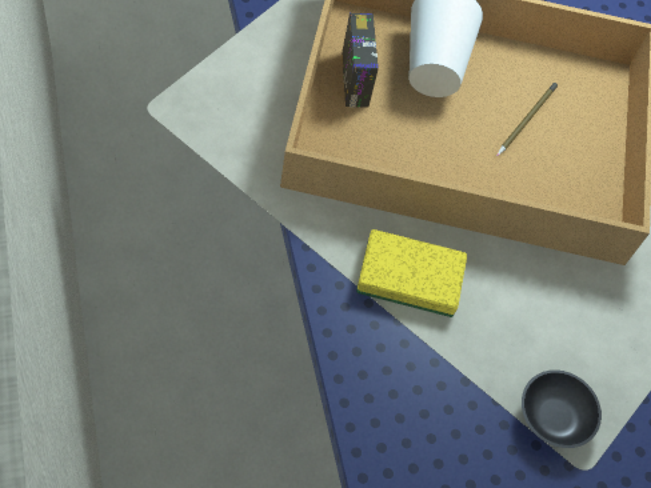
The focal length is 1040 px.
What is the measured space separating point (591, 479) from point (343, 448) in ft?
0.823

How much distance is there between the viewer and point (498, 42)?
1.326m

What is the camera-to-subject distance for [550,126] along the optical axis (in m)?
1.270

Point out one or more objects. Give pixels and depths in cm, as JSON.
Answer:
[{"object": "pen", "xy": [527, 118], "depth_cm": 126.3}, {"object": "box", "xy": [359, 60], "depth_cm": 118.9}, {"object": "bowl", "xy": [560, 408], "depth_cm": 109.5}]

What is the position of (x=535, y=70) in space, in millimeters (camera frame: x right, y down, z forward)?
(265, -220, 1310)

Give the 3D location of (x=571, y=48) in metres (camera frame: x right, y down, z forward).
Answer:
(0.314, -0.249, 1.324)

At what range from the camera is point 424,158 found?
4.026 feet

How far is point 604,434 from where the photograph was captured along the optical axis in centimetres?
109.1

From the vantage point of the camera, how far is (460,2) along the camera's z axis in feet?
4.062

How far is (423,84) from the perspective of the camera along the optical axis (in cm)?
123.9

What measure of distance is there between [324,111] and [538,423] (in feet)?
1.431

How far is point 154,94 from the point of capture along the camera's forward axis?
2.081 metres

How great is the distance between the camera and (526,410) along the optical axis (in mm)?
1077
